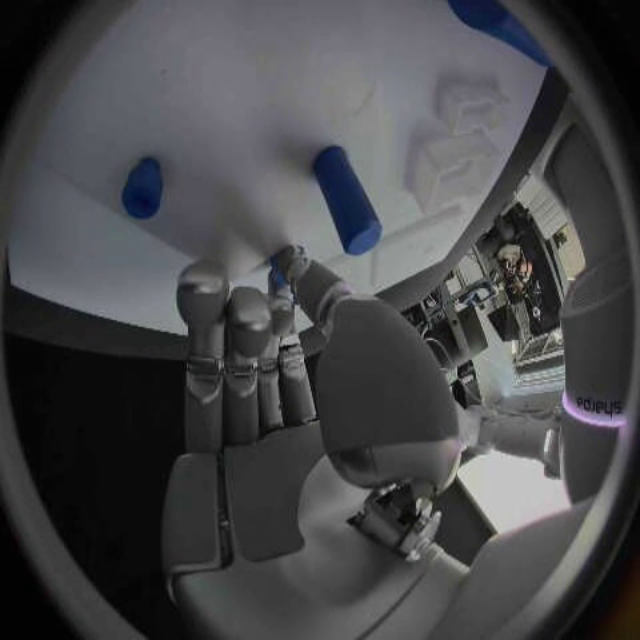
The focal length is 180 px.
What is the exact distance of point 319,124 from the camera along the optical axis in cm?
5.7

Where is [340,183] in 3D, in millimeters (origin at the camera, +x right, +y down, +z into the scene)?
(10, -44, 64)

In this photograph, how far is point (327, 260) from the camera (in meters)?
0.17

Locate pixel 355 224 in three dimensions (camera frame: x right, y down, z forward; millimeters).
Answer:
(15, -27, 60)

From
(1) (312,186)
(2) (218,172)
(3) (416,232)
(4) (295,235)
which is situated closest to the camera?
(2) (218,172)

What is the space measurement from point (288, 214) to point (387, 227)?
101mm

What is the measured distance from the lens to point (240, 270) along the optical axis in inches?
5.13

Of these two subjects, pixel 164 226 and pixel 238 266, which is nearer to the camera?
pixel 164 226

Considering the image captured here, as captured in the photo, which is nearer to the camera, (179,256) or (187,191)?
(187,191)

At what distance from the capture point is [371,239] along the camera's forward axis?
2.57 inches

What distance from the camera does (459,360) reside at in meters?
1.01

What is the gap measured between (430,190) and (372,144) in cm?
5.3

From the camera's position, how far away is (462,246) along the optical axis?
0.929ft

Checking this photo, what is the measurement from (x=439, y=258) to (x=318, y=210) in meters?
0.28

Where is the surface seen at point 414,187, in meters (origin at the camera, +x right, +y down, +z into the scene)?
(0.076, -0.082, 0.112)

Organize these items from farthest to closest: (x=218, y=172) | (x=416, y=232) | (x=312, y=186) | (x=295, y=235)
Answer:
(x=416, y=232) > (x=295, y=235) > (x=312, y=186) > (x=218, y=172)

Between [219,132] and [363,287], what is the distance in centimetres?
23.2

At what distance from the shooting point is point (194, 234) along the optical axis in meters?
0.08

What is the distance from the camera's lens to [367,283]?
24.5 cm

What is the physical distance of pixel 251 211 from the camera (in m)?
0.09

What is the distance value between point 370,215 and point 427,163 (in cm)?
7.6

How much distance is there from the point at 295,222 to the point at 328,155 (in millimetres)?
45
